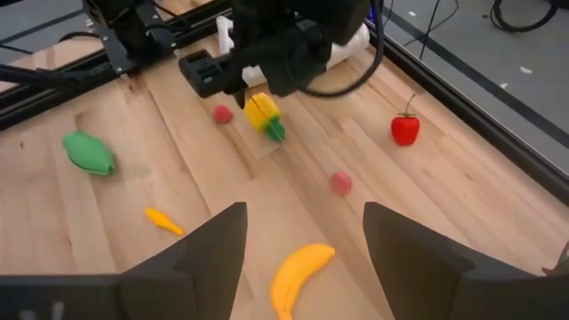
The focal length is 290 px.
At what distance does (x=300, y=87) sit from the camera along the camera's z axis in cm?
28.7

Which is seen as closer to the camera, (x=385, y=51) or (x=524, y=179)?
(x=524, y=179)

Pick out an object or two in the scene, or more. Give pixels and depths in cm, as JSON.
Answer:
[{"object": "yellow banana", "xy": [300, 271], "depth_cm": 32.2}]

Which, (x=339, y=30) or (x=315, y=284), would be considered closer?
(x=339, y=30)

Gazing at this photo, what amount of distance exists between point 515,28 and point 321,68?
6.531 ft

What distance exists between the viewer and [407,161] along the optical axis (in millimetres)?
406

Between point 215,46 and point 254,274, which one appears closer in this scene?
point 254,274

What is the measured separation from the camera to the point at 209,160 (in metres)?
0.436

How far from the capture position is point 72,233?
1.308ft

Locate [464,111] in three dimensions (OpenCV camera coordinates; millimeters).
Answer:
(272, -74, 426)

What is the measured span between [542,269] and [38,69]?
0.774 metres

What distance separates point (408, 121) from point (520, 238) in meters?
0.194

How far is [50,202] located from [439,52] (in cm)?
189.3

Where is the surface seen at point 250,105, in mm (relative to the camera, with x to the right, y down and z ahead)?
(-48, -83, 432)

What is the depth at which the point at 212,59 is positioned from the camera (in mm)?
308

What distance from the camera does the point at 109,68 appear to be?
52.9cm

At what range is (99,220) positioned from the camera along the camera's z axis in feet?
1.325

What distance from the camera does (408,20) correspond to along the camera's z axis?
180.4cm
